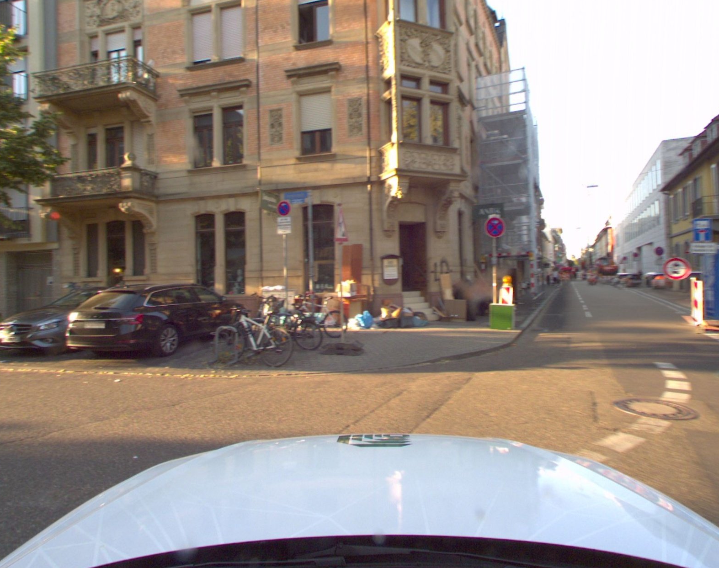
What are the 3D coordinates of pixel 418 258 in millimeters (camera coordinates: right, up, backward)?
(2071, 904, -15565)

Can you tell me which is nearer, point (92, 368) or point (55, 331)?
point (92, 368)

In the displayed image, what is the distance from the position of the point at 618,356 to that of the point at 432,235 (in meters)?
7.77

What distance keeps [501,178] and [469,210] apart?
2622 mm

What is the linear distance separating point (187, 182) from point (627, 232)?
6554 cm

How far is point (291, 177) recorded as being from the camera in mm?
14814

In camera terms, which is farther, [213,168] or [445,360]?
[213,168]

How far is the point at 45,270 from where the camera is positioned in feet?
60.5

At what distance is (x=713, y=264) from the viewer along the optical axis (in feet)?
37.8

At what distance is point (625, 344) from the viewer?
9.28m

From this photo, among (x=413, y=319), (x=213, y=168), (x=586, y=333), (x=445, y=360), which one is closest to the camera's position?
(x=445, y=360)

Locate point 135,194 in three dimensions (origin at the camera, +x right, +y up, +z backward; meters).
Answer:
(-7.66, 3.05, -15.23)

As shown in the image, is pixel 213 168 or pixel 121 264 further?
pixel 121 264

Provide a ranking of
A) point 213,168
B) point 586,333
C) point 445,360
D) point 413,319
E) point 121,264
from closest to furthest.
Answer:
1. point 445,360
2. point 586,333
3. point 413,319
4. point 213,168
5. point 121,264

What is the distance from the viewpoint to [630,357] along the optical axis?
7.79 meters

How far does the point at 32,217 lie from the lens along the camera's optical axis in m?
17.6

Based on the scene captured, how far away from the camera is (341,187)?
1429 centimetres

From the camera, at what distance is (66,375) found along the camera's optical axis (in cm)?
794

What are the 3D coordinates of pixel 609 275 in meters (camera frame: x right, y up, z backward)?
(26.51, 0.92, -46.38)

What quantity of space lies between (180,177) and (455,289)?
34.6 ft

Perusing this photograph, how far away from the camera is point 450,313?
47.7 feet

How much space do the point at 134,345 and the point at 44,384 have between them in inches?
62.3

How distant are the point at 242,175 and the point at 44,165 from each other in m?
5.64
